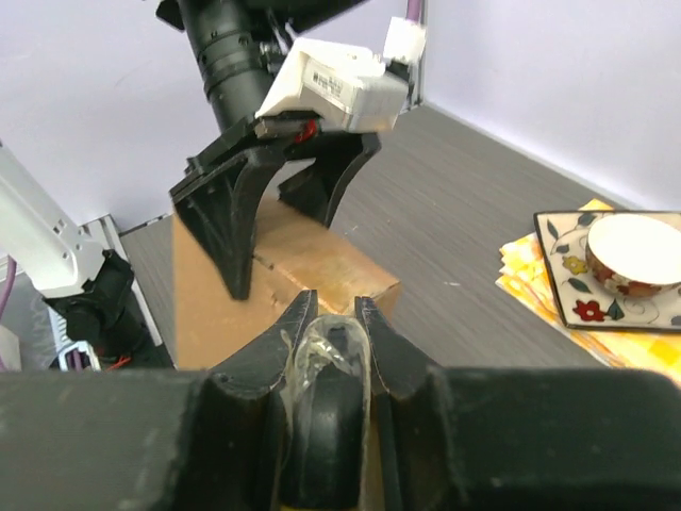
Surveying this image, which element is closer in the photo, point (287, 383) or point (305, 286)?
point (287, 383)

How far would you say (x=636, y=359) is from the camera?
0.46m

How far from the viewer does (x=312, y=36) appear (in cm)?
78.4

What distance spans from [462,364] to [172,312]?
40.2cm

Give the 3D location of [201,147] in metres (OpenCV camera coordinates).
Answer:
(-0.267, -0.205, 0.790)

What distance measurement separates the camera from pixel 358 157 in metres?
0.28

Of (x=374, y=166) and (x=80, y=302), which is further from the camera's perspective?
(x=374, y=166)

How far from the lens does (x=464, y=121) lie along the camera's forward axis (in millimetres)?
883

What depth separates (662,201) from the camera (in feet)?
2.11

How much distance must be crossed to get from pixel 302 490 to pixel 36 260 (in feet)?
1.48

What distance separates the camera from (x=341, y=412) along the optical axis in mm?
77

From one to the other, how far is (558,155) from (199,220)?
27.81 inches

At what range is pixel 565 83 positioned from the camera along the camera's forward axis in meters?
0.69

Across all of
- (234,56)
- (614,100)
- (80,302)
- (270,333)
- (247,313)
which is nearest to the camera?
(270,333)

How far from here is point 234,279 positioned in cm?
27.7

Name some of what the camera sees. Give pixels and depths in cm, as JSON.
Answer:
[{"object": "box", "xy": [309, 261], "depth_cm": 27.8}]

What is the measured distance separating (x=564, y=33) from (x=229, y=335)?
0.69 m

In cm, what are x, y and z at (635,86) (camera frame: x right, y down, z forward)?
(43.0, -24.6, 60.3)
